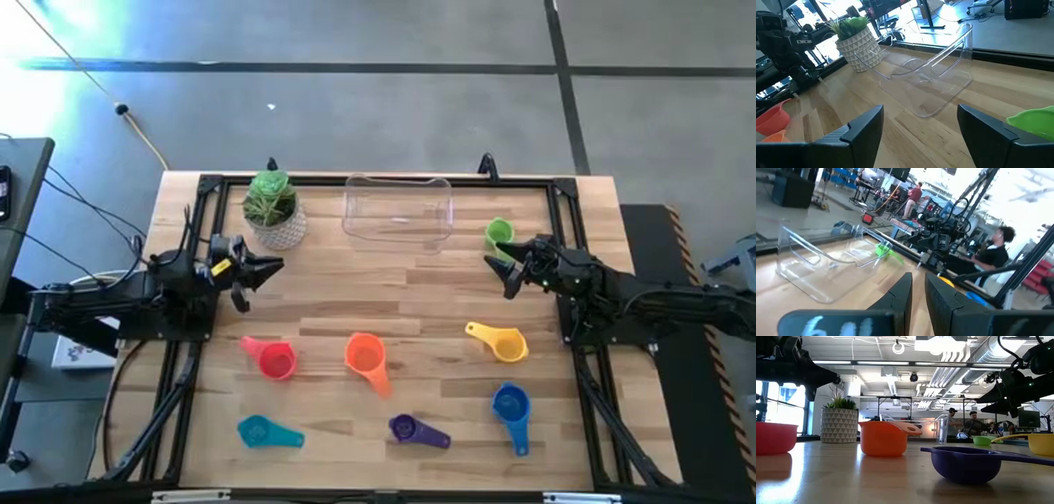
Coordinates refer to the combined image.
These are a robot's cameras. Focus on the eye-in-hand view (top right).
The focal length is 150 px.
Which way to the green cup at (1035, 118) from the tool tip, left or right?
Right

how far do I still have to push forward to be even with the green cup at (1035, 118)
59 millimeters

